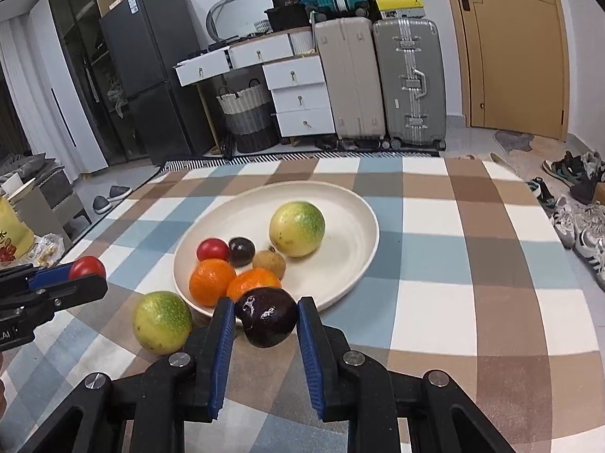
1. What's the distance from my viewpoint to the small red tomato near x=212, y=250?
29.2 cm.
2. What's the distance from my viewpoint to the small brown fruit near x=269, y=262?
25.1 cm.
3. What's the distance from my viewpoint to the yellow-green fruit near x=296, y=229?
25.9 cm.
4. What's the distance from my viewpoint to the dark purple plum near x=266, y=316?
12.2 cm.
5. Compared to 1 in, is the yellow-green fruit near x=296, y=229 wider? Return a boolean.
True
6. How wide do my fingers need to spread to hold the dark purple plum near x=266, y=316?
2.6 cm.
